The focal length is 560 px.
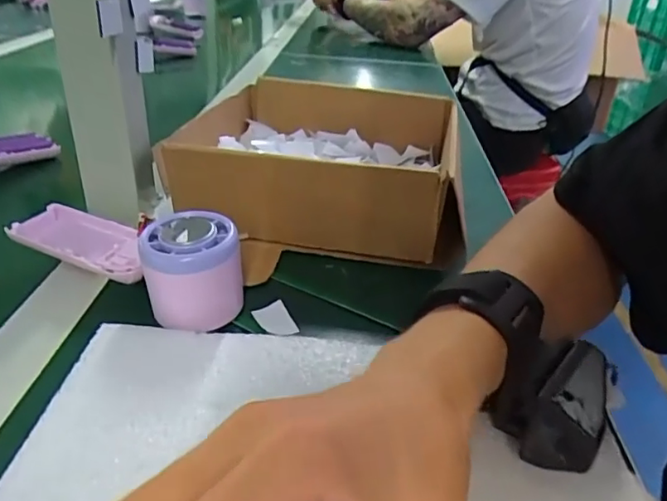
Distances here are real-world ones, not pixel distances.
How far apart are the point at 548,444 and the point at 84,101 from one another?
352mm

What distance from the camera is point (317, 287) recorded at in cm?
38.2

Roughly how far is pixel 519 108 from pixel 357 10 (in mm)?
409

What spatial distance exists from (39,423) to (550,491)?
0.755 ft

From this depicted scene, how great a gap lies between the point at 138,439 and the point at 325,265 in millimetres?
188

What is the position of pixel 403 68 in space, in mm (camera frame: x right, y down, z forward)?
(124, -321, 998)

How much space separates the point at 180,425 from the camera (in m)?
0.265

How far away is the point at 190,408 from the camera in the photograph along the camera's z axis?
27.3 cm

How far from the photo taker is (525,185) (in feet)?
4.571

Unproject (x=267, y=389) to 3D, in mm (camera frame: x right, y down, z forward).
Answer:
(-34, 70, 286)

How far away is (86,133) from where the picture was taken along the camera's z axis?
0.403 meters

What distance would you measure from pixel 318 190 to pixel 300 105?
0.708ft

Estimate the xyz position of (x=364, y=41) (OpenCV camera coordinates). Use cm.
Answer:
(6.5, -44.6, 120.2)

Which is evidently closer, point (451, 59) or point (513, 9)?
point (513, 9)

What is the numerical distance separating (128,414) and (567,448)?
197 millimetres

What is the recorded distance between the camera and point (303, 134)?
21.83 inches

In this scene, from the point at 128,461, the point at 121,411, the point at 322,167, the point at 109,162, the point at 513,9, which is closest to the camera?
the point at 128,461

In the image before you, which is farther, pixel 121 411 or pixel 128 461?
pixel 121 411

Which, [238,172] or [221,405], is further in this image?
[238,172]

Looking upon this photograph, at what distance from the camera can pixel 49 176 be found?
55.5cm

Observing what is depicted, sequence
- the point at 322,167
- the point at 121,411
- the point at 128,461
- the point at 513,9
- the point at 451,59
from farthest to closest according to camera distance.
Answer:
the point at 451,59
the point at 513,9
the point at 322,167
the point at 121,411
the point at 128,461

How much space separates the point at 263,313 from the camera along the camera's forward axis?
1.157ft

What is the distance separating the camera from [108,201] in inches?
17.34
